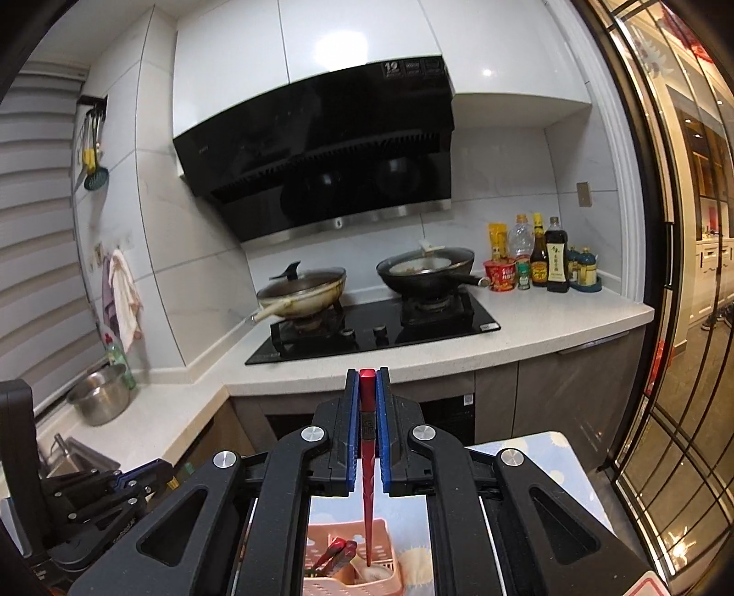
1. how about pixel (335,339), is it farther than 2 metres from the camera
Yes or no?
No
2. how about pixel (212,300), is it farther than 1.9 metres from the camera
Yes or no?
No
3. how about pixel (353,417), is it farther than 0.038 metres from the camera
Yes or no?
Yes
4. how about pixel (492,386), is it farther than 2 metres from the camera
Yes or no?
No
